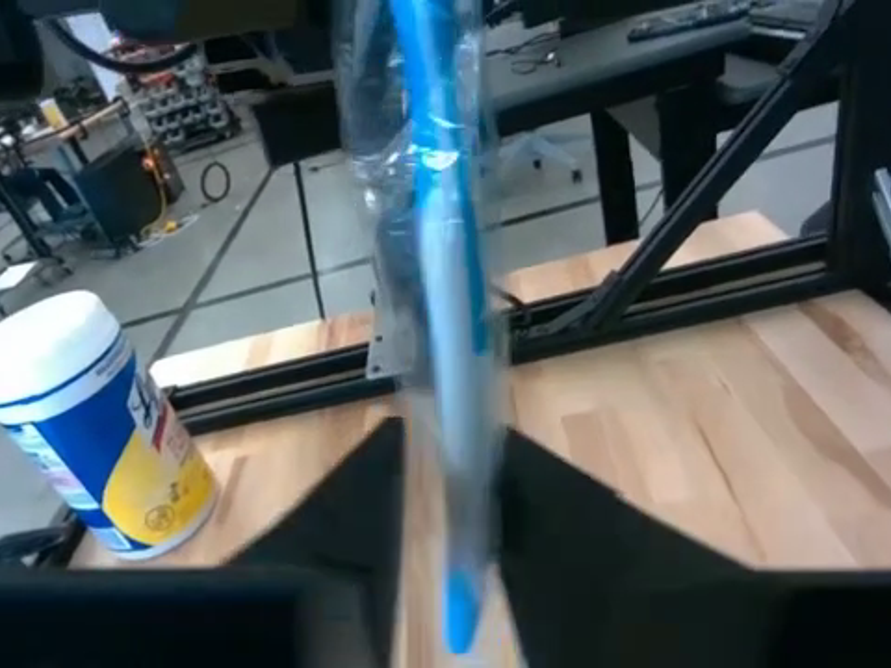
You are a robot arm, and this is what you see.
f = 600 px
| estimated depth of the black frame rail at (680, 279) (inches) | 25.0 |
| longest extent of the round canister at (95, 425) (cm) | 23.1 |
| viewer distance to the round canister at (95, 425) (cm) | 44.7 |
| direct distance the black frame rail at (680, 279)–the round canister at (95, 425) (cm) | 57.5 |
